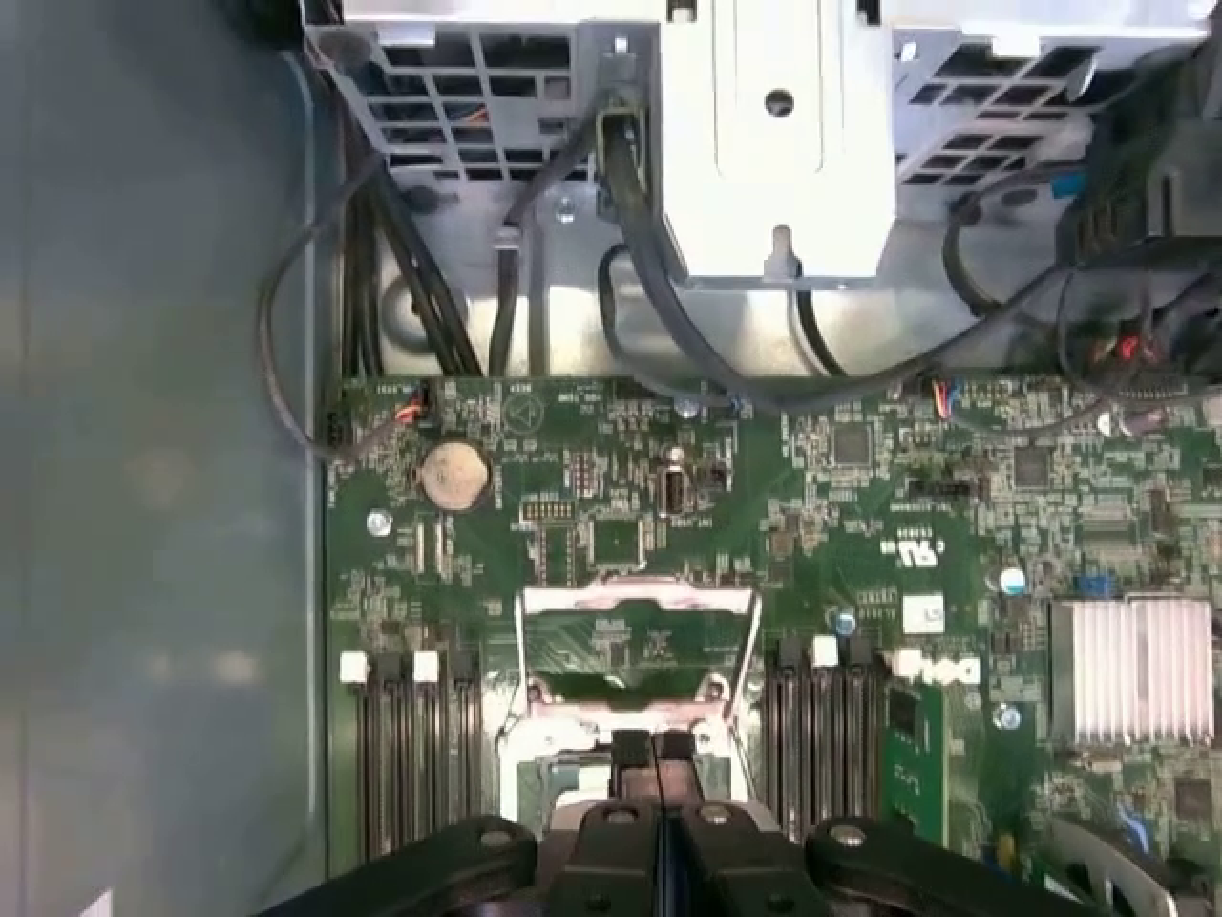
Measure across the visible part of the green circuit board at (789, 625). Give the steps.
Real size ≈ 22.6 cm
Edges: (327, 625), (1049, 625)
Apparent size = 1049 − 327 = 722 px
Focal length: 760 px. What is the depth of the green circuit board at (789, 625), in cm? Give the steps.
Distance = focal length × real size ÷ apparent size = 760 × 22.6 ÷ 722 = 23.8 cm
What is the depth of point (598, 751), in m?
0.227
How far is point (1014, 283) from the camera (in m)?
0.255
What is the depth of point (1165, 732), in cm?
23.1
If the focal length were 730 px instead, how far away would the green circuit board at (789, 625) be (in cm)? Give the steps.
Distance = focal length × real size ÷ apparent size = 730 × 22.6 ÷ 722 = 22.9 cm
